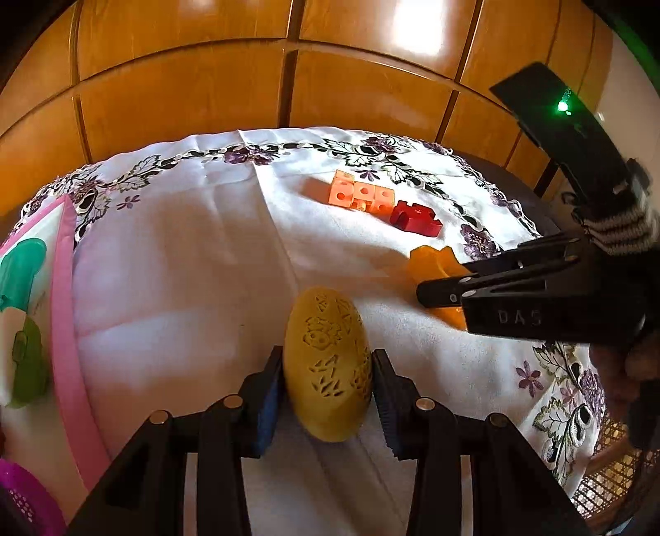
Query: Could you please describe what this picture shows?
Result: A black gripper's jaws are on either side of a yellow, egg-shaped object over a table with an embroidered white cloth, with colourful small items around it and another black gripper on the right holding something orange.
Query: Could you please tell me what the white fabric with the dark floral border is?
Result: It is an embroidered tablecloth.
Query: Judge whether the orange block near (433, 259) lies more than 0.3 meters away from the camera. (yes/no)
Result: No.
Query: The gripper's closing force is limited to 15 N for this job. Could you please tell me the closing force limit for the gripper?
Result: The closing force limit is 15 N.
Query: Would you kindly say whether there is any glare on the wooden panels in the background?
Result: Yes, a bright patch of light is reflected on the glossy panels towards the upper right.
